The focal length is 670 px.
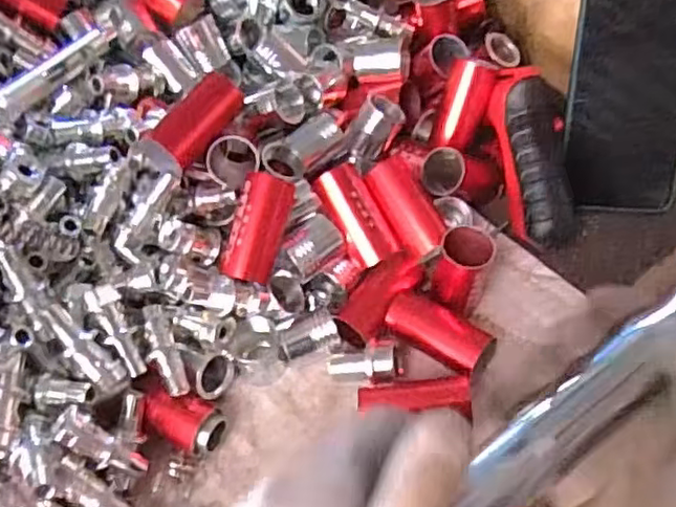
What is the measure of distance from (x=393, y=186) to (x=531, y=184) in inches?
3.51

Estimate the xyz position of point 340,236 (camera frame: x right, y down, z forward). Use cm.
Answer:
(0.1, -1.0, 39.9)

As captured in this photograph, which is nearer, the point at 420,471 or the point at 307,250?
the point at 420,471

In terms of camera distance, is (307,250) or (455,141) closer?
(307,250)

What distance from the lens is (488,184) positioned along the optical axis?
1.480ft

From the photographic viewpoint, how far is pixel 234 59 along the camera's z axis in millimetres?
477

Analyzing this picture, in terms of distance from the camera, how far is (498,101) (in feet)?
1.44

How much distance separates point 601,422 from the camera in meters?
0.24

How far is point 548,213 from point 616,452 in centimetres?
19.0

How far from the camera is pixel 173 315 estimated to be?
0.38 metres

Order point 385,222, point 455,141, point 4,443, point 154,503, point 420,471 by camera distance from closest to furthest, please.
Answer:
point 420,471 < point 4,443 < point 154,503 < point 385,222 < point 455,141

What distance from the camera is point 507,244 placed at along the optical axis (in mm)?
438

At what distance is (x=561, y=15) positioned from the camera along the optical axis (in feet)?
1.56

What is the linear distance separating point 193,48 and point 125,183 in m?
0.13

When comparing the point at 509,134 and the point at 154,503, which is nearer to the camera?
the point at 154,503

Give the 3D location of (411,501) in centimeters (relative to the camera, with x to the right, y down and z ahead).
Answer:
(2.2, 7.5, 20.0)

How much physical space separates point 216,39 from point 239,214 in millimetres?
157

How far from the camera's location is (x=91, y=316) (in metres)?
0.36

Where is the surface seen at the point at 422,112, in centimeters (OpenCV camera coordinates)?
(6.0, -9.9, 47.3)

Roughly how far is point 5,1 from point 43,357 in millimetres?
219

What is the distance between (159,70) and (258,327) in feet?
0.62

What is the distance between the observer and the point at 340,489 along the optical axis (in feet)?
0.69

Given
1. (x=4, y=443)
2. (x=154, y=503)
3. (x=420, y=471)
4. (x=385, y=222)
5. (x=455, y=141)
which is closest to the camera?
(x=420, y=471)
